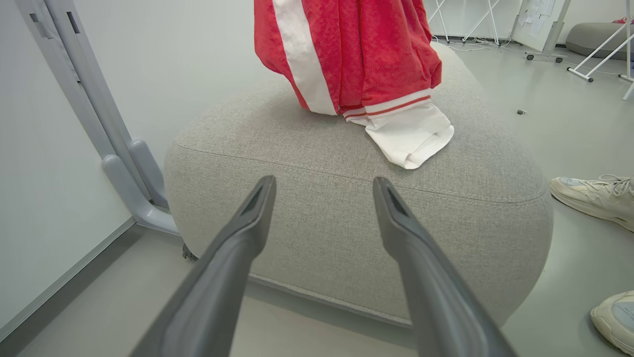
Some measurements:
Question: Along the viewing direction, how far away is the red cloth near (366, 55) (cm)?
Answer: 25.9 cm.

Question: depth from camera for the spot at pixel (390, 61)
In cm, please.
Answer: 25.2 cm.

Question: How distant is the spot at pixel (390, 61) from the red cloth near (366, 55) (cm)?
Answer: 2.6 cm.

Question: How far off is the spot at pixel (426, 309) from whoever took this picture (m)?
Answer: 0.061 m.

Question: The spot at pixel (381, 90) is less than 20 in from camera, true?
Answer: Yep.

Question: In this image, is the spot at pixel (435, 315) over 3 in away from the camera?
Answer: Nope.

